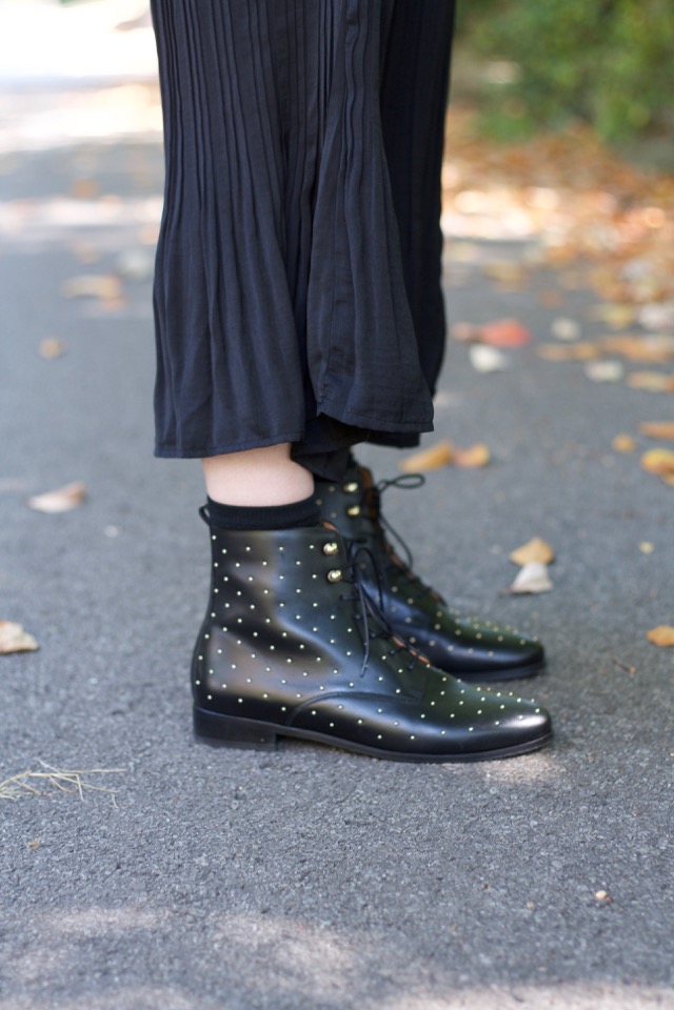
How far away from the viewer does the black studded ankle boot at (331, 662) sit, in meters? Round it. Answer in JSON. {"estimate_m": 1.33}
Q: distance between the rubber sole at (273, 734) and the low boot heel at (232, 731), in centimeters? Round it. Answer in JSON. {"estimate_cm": 3}
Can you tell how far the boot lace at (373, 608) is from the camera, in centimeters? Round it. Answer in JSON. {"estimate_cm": 136}
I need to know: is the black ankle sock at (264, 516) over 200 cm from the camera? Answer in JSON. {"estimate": false}
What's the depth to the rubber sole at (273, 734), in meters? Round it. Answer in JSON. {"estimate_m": 1.35}
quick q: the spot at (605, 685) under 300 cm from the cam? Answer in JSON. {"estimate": true}
